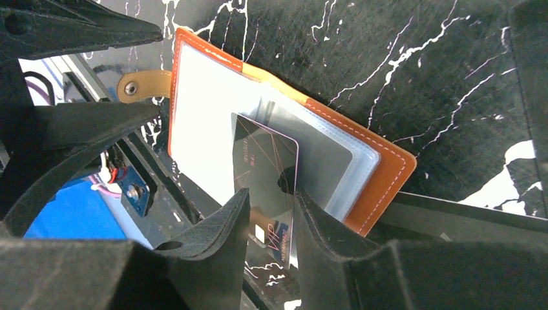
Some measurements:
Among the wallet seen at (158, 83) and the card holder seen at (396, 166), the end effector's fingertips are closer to the card holder.
